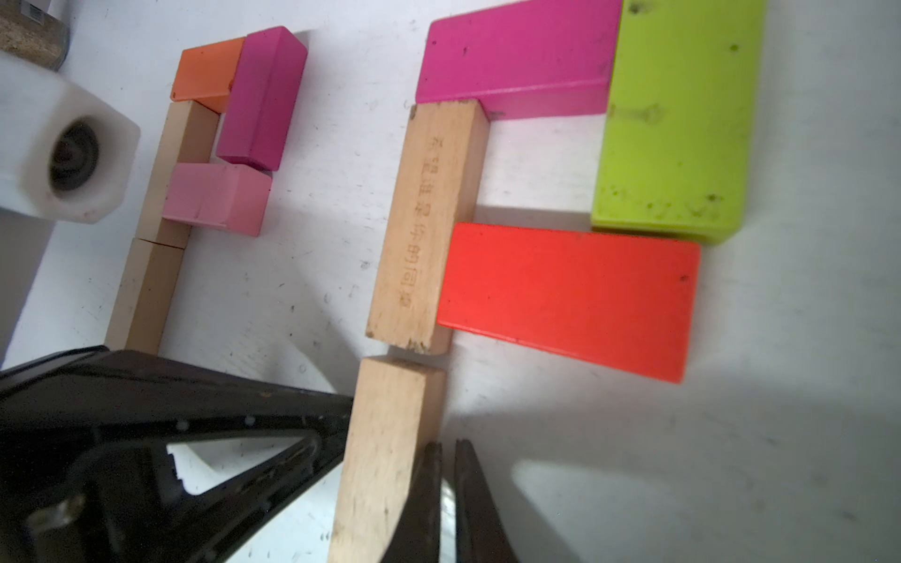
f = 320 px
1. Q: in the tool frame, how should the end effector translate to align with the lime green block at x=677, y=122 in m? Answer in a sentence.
The alignment correction needed for the lime green block at x=677, y=122 in the gripper's own frame is 0.055 meters right and 0.085 meters up.
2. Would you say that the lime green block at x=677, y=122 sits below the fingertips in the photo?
No.
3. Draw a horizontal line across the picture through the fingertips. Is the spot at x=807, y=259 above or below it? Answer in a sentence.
The spot at x=807, y=259 appears above the fingertips in the picture.
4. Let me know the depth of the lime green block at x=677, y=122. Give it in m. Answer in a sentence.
Relative to the camera, the lime green block at x=677, y=122 sits at a depth of 0.076 meters.
